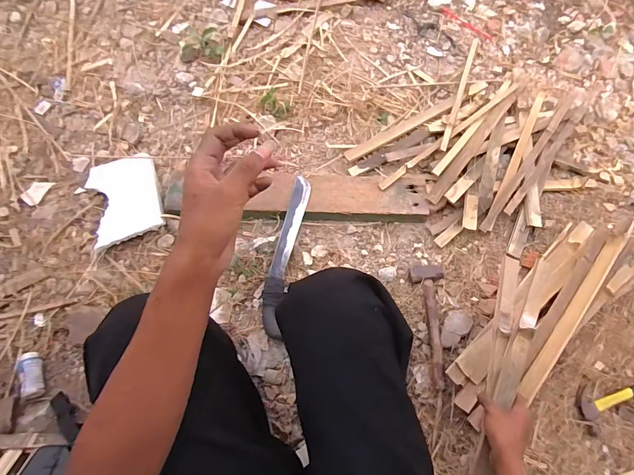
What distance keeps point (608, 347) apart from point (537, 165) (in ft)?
1.608

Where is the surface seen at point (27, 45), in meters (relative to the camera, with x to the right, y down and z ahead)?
(-0.948, -0.636, 1.321)

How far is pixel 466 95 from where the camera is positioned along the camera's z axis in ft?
3.521

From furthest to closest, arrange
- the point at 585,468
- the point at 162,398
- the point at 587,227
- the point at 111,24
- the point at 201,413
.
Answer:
the point at 111,24, the point at 587,227, the point at 585,468, the point at 201,413, the point at 162,398

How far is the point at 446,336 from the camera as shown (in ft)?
2.649

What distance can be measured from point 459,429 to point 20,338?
101.9 cm

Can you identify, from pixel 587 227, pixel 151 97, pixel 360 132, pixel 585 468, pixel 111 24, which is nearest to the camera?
pixel 585 468

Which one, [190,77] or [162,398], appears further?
[190,77]

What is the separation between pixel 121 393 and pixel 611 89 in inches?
58.95

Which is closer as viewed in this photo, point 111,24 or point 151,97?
point 151,97

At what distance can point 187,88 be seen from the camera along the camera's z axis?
1.185 m

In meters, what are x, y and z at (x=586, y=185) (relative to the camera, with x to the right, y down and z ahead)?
(0.767, -0.147, 0.956)

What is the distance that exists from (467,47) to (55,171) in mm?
1317

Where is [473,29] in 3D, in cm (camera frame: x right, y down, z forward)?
(53.9, -71.3, 119.6)

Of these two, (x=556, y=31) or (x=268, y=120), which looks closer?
(x=268, y=120)

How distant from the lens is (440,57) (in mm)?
1166

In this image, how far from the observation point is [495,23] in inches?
47.22

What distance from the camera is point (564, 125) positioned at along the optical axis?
3.173 feet

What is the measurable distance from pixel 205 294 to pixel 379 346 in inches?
8.65

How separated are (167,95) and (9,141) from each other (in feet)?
1.484

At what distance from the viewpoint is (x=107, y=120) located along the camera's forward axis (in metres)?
1.154

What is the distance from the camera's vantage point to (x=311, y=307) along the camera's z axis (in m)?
0.453

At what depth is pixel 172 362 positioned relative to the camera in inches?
13.85
